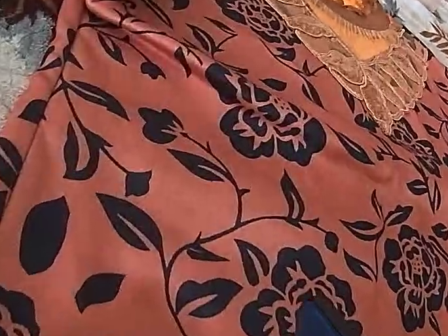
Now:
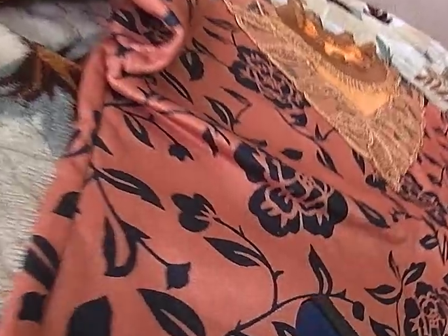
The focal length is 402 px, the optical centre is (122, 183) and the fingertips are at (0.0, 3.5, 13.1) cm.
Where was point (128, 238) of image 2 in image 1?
[90, 145]
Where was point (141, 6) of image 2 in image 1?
out of view
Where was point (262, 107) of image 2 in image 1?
[247, 38]
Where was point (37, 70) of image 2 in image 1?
out of view
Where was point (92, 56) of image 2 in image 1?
out of view
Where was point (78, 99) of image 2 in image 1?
[57, 21]
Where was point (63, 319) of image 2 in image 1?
[20, 217]
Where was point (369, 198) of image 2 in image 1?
[354, 133]
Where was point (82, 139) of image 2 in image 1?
[54, 55]
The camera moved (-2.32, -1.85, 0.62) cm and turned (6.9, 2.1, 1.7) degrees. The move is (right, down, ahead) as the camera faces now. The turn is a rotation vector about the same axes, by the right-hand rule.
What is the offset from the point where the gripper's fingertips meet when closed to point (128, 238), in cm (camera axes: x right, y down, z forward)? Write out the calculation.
Same point in image 1: (90, 145)
Lens distortion: small
With the camera's turn undone = (90, 145) rotated by (-6.9, -2.1, -1.7) degrees = (75, 195)
Parallax in x = 75 - 128 = -53 px
Pixels from centre = 75 - 122 = -47 px
Depth = (focal length * move right - pixels from centre * move ahead) / parallax = (402 * (-2.32) - (-47) * 0.62) / (-53) = (-932.64 - (-29.14)) / (-53) = -903.5 / (-53) = 17.0 cm
Right of the camera = (x - centre x) * depth / focal length = (128 - 122) * 17.0 / 402 = 0.3 cm
Down from the camera = (y - centre y) * depth / focal length = (238 - 183) * 17.0 / 402 = 2.3 cm
From the fingertips = (right, down, depth) - fingertips = (0.3, 2.3, 17.0) - (0.0, 3.5, 13.1) = (0.3, -1.2, 3.9) cm
Between the fingers? no
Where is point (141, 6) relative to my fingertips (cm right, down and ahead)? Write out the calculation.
Same point in image 1: out of view, so can't triangulate
Depth ≈ 20.3 cm
Right of the camera ≈ 1.0 cm
Down from the camera ≈ -9.6 cm
From the fingertips = (right, down, depth) - fingertips = (1.0, -9.6, 20.3) - (0.0, 3.5, 13.1) = (1.0, -13.1, 7.2) cm
Between the fingers? no
